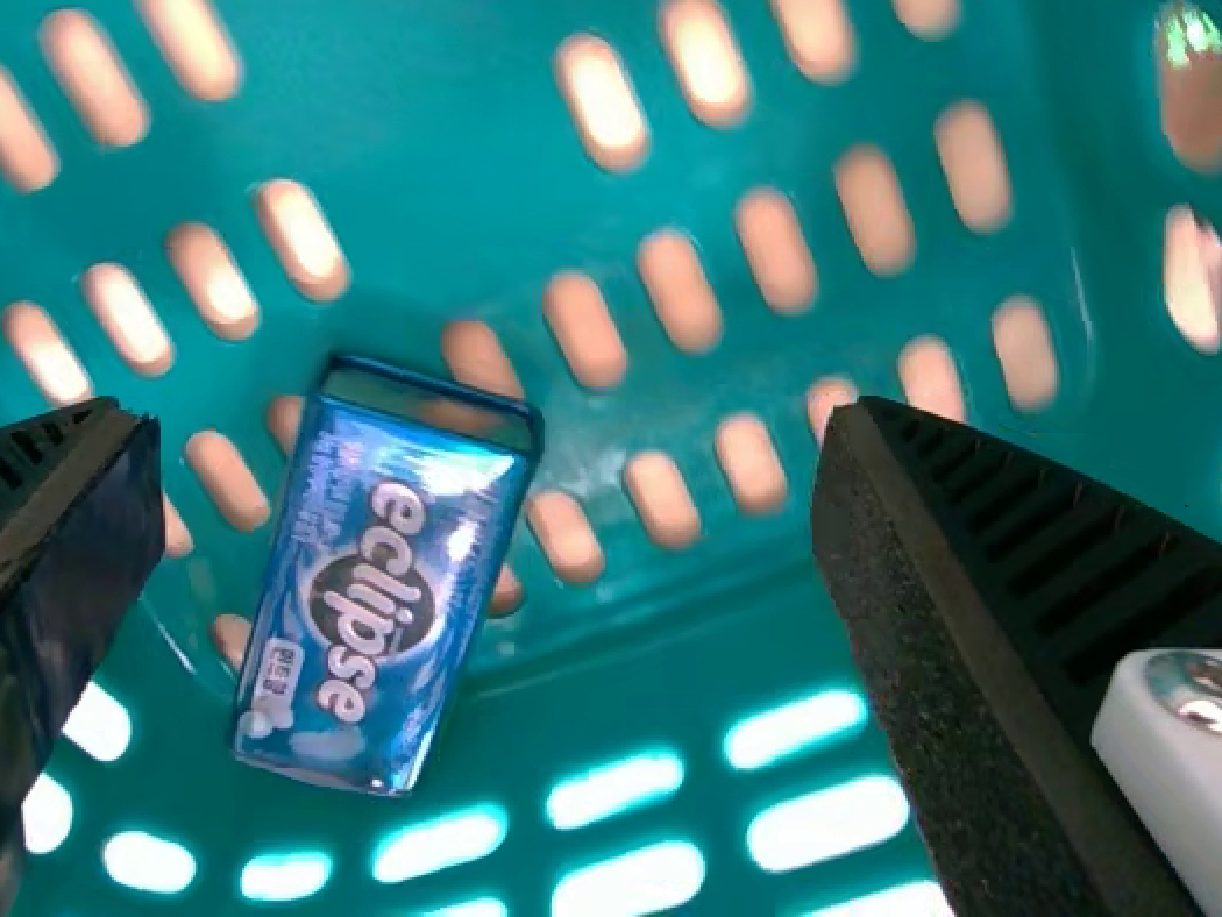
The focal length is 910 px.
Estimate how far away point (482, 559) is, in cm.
16.1
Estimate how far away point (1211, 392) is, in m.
0.142
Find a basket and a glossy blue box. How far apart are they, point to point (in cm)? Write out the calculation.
Basket: at (683, 124), depth ≈ 15.1 cm
Glossy blue box: at (408, 473), depth ≈ 15.5 cm
Gap in the image plane ≈ 7.5 cm
Depth gap = 15.5 - 15.1 = 0.4 cm
Distance = √(gap in the image plane² + depth gap²) = √(7.5² + 0.4²) = 7.5 cm
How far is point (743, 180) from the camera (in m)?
0.155
